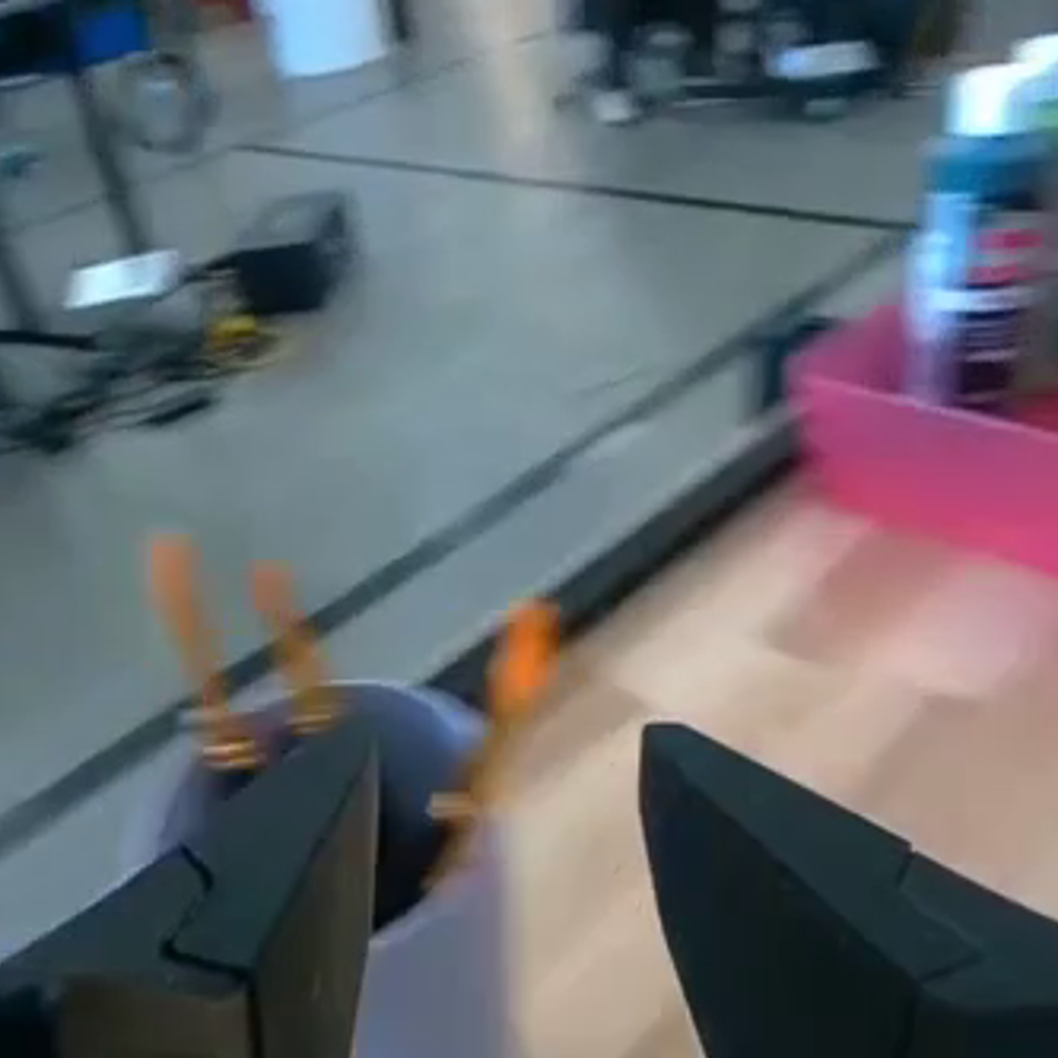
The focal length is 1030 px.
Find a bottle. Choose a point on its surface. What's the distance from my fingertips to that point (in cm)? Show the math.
Where the fingertips would meet: pixel (511, 761), depth ~ 11.0 cm
Bottle: pixel (989, 220), depth ~ 44.3 cm
Ahead = object depth - fingertip depth = 44.3 - 11.0 = 33.3 cm
Right of the fingertips ~ 23.9 cm
Down from the fingertips ~ -17.6 cm
Distance = sqrt(ahead**2 + right**2 + down**2) = sqrt(33.3**2 + 23.9**2 + (-17.6)**2) = 44.6 cm
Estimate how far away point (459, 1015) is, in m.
0.213
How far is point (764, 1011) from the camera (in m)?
0.077
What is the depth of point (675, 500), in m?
0.479
